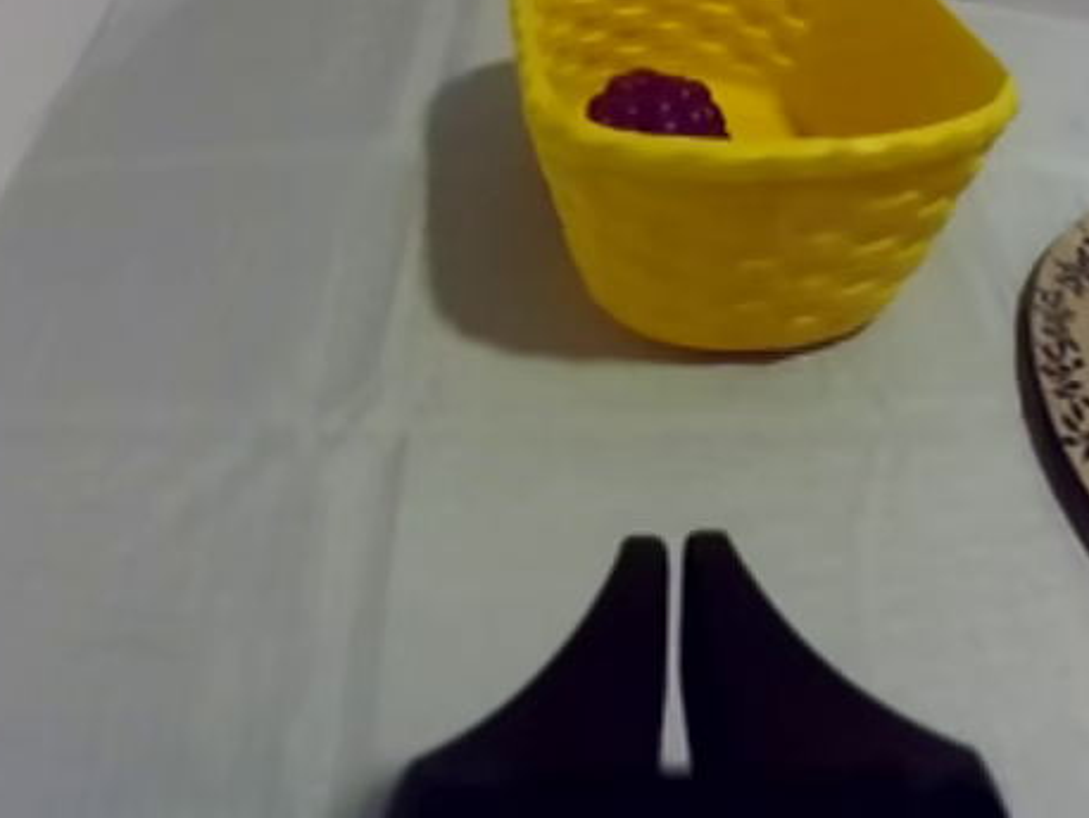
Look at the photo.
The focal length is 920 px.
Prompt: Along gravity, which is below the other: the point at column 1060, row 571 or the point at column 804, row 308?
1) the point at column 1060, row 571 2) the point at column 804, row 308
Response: 1

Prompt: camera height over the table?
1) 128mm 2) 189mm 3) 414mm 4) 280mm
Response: 4

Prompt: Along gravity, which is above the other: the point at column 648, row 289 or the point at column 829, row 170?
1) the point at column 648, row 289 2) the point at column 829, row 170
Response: 2

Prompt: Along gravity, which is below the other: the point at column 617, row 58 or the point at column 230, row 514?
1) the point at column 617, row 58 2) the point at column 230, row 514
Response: 2

